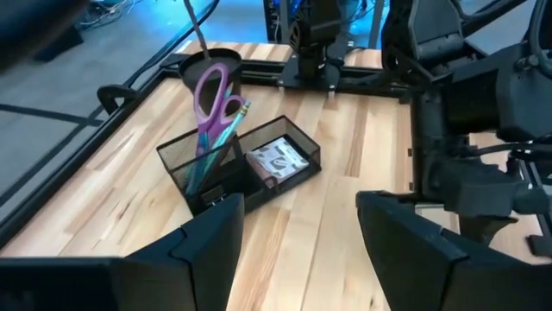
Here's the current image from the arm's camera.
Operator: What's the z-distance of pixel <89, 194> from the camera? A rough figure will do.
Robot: approximately 18 inches
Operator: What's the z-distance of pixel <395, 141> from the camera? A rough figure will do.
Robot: approximately 19 inches
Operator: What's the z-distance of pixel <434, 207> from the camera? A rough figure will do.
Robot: approximately 11 inches
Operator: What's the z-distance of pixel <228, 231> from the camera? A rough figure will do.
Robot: approximately 3 inches
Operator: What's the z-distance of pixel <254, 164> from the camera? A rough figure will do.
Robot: approximately 17 inches
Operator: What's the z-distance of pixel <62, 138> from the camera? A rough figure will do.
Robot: approximately 76 inches
